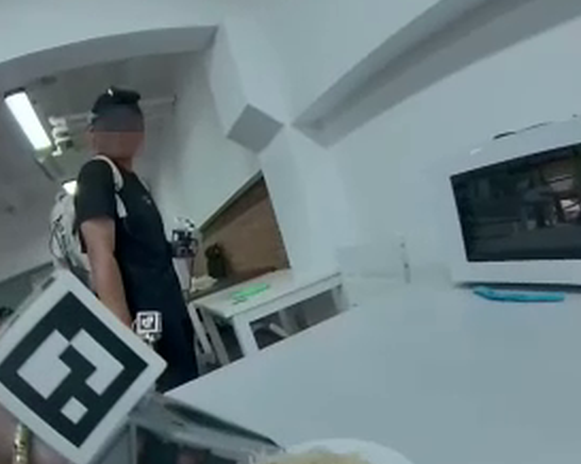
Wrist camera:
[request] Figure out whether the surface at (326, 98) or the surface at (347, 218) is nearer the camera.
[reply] the surface at (326, 98)
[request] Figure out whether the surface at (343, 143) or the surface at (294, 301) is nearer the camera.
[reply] the surface at (294, 301)
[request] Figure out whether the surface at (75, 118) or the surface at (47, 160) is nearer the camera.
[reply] the surface at (75, 118)
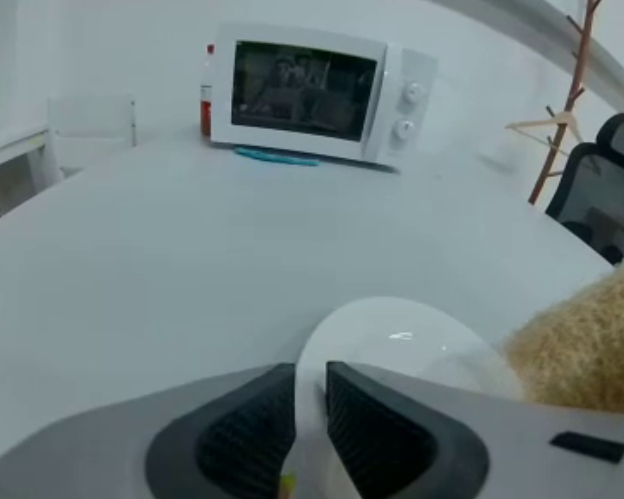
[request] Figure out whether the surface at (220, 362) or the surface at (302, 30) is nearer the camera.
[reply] the surface at (220, 362)
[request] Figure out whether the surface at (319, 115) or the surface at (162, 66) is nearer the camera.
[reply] the surface at (319, 115)
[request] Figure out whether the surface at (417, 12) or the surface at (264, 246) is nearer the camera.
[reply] the surface at (264, 246)
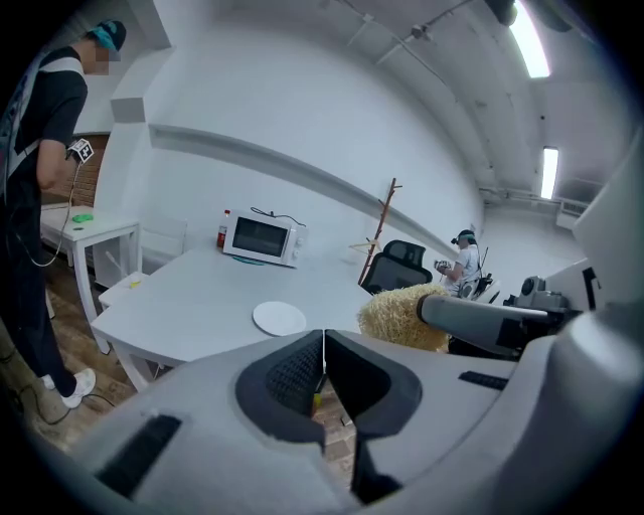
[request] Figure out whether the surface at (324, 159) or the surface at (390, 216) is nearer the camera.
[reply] the surface at (324, 159)
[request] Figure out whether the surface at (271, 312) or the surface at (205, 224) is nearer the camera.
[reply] the surface at (271, 312)
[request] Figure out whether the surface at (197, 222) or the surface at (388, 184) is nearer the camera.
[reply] the surface at (197, 222)
